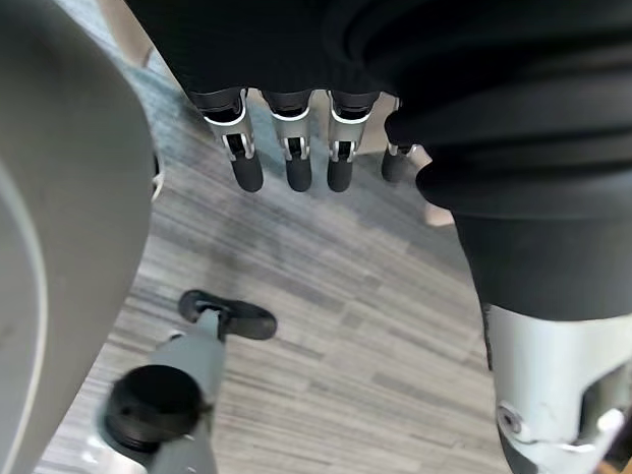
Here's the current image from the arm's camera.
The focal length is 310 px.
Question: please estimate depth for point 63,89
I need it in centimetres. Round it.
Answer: 9 cm

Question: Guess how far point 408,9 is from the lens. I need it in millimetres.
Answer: 52 mm

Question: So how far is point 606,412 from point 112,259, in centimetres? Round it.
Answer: 14 cm

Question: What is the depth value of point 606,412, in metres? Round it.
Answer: 0.06 m

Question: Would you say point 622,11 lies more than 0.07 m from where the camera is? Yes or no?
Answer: no

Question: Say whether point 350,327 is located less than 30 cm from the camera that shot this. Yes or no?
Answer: no

